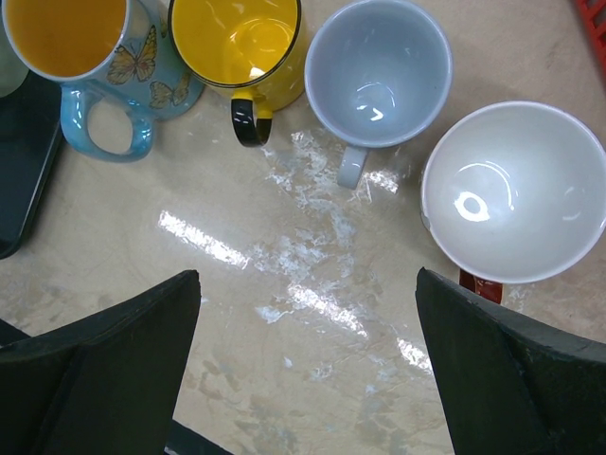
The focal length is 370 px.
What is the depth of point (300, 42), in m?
0.239
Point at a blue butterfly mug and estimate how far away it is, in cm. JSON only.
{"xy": [89, 59], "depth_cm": 26.9}
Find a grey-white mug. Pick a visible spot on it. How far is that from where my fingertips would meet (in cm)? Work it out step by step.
Where the fingertips would meet: pixel (307, 278), depth ≈ 14.9 cm
Grey-white mug: pixel (380, 62), depth ≈ 26.0 cm
Ahead = object depth - fingertip depth = 26.0 - 14.9 = 11.1 cm
Right of the fingertips ≈ 5.0 cm
Down from the fingertips ≈ -13.8 cm
Total distance = √(ahead² + right² + down²) = √(11.1² + 5.0² + (-13.8)²) = 18.4 cm
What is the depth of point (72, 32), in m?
0.259
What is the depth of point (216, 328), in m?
0.344
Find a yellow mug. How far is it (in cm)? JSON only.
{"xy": [244, 46], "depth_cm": 31.2}
